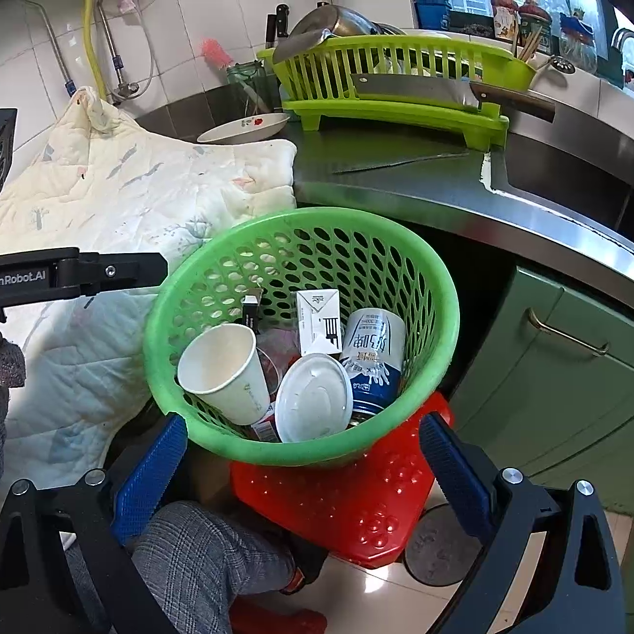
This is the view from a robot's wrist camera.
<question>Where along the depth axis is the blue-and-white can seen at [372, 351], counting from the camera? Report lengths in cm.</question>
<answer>27.4 cm.</answer>
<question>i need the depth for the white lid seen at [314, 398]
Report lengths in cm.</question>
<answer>28.4 cm.</answer>
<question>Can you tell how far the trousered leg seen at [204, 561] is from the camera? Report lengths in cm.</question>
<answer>22.7 cm.</answer>
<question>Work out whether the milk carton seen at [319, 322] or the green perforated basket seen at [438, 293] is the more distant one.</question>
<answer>The milk carton.</answer>
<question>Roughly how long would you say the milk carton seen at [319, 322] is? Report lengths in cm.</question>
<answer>6.1 cm.</answer>
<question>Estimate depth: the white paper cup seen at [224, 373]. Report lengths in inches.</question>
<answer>9.9 in.</answer>
